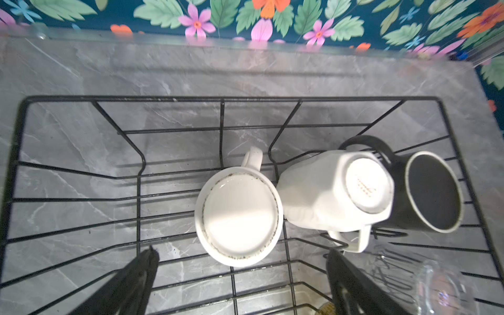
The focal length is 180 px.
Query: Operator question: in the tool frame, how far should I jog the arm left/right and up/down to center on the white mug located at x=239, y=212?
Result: Left 0.1 cm / down 2.3 cm.
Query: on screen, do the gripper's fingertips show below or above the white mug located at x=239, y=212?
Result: Below.
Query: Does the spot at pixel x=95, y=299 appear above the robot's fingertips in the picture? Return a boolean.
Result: False.
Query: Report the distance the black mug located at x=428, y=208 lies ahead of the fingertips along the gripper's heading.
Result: 7.5 cm.
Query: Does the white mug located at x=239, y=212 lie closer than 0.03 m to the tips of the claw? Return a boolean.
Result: false
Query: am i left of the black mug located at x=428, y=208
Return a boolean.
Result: true
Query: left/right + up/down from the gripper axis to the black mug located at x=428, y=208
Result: Right 19.0 cm / down 3.3 cm.
